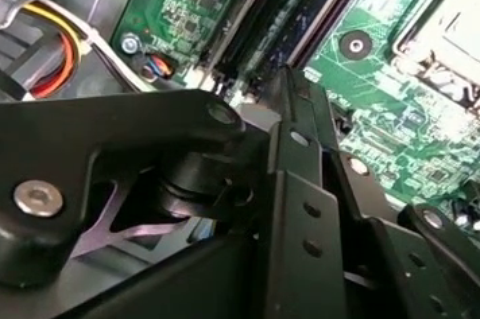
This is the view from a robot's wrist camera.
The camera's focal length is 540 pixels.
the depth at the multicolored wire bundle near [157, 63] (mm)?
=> Around 203 millimetres
